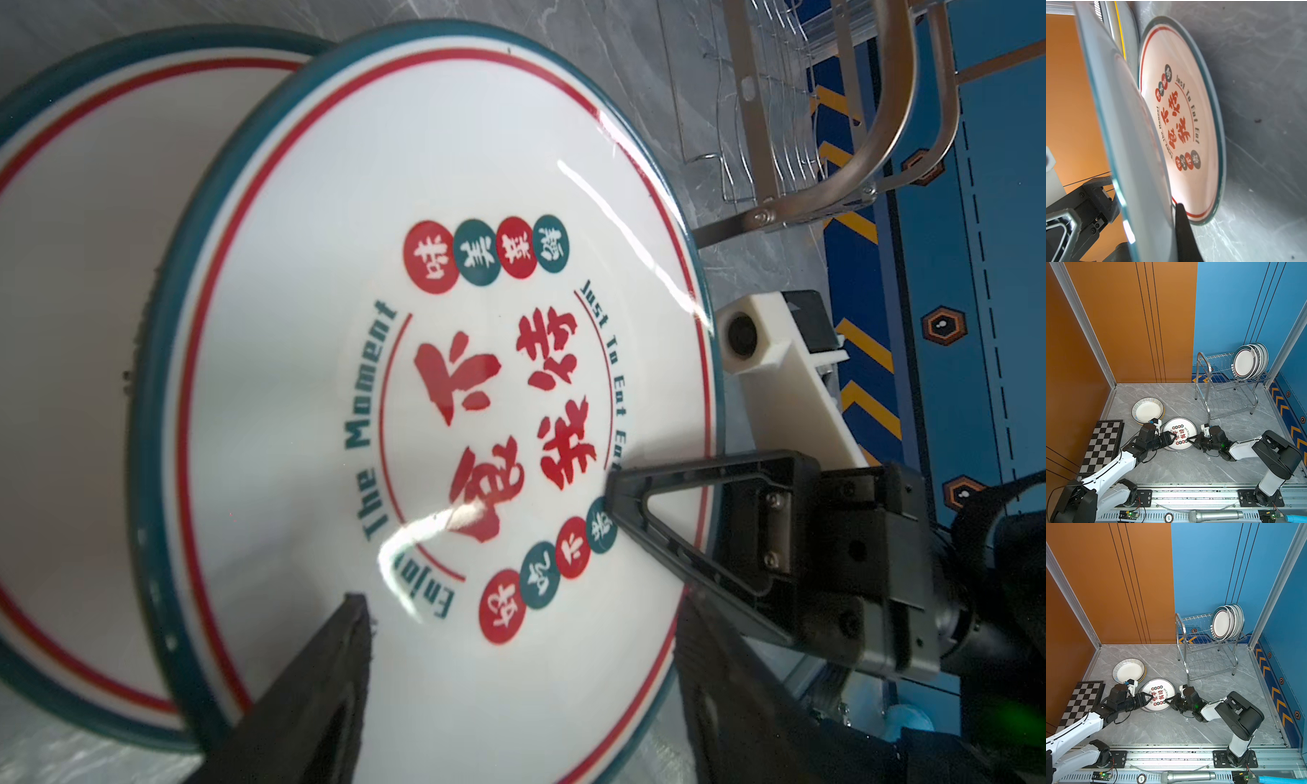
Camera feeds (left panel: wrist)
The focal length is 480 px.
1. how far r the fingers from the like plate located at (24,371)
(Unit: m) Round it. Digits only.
0.12
